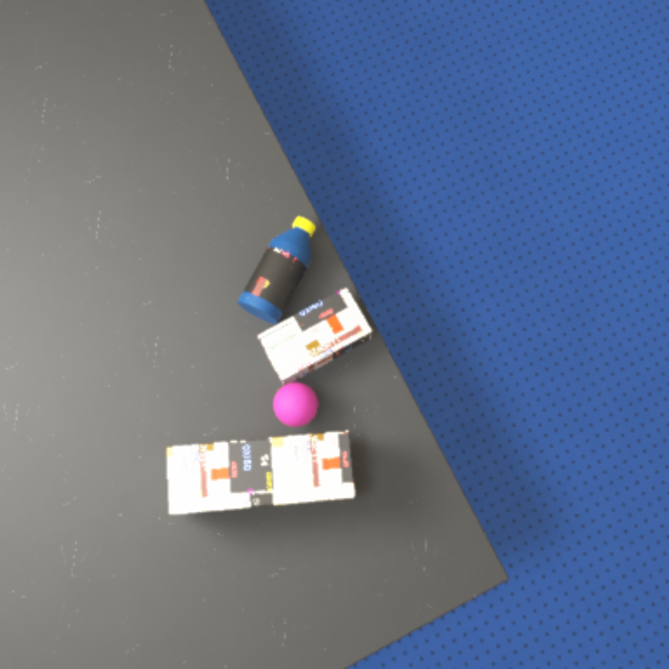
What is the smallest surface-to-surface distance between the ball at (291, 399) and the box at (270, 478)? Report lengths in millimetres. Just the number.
18

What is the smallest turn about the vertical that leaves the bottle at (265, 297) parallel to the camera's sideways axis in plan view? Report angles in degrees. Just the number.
63

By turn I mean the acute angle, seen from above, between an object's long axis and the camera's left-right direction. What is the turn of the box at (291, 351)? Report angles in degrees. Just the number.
29

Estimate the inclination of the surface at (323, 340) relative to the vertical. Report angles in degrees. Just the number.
90

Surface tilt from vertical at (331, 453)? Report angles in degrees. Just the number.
90

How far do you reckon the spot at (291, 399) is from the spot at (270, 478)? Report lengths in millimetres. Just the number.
108

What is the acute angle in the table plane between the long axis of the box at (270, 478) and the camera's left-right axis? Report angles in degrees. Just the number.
5

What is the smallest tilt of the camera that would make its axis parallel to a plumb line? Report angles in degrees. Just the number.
13

